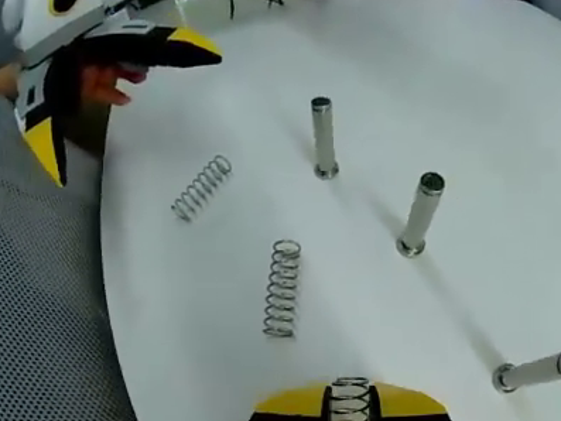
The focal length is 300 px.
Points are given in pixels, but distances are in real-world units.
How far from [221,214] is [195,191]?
3.5 centimetres

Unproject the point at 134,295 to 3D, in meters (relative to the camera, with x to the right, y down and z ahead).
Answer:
(-0.102, 0.053, 0.182)

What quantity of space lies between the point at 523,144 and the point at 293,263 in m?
0.222

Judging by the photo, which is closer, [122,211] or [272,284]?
[272,284]

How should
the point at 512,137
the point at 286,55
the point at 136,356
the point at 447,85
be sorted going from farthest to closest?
the point at 286,55
the point at 447,85
the point at 512,137
the point at 136,356

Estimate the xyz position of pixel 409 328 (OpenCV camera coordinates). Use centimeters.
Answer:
(6.5, 6.0, 13.4)

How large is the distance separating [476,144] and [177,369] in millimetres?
266

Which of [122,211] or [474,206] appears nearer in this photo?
[474,206]

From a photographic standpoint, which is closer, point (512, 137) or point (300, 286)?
point (300, 286)

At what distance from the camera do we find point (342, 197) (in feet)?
0.627

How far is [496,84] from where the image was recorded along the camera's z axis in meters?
0.255

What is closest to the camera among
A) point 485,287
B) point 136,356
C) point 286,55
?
point 485,287

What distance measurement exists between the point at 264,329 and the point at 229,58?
13.88 inches

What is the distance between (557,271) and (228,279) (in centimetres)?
21.1

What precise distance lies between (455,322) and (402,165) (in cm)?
11.5

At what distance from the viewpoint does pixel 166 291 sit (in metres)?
0.178

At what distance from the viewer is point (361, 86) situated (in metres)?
0.269

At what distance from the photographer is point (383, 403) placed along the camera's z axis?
7.8 centimetres

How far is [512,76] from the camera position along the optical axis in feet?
0.869

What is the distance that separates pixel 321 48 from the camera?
339 millimetres

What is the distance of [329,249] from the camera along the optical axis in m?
0.171

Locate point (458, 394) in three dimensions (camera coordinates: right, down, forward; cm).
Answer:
(8.4, 8.9, 10.6)

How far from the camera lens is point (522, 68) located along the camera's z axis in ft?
0.919
